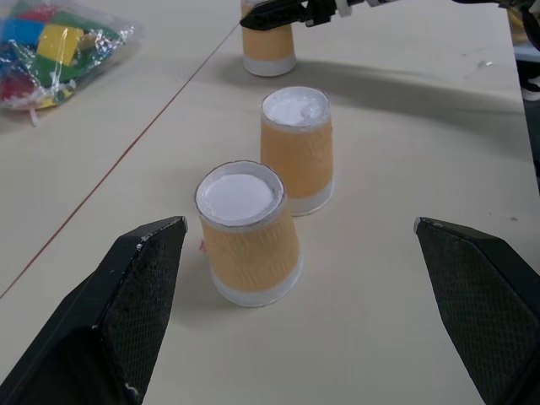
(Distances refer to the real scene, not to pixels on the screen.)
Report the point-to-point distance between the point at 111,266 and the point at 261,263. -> 14.0 centimetres
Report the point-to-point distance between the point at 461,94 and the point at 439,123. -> 6.5 centimetres
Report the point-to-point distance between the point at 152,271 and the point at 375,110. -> 33.2 centimetres
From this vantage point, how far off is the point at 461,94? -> 36.8 centimetres
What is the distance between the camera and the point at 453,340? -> 8.4 centimetres
